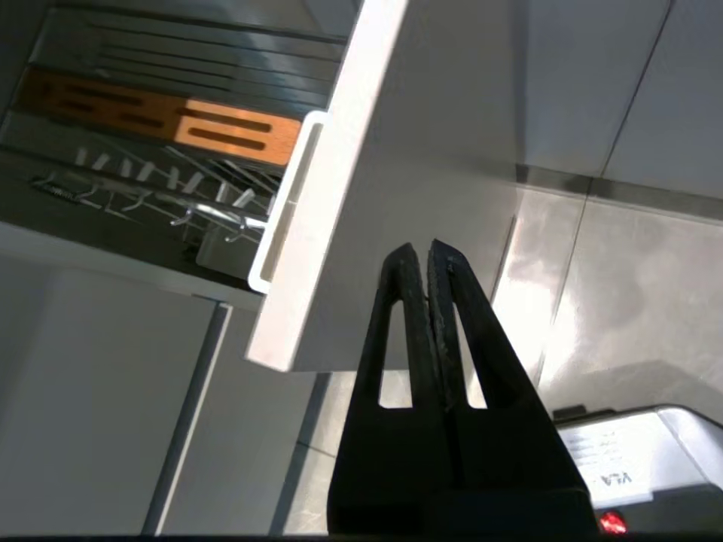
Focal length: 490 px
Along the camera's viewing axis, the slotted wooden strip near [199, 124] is 20 in out.
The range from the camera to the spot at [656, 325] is 33 in.
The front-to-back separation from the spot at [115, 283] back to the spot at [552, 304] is 18 in.
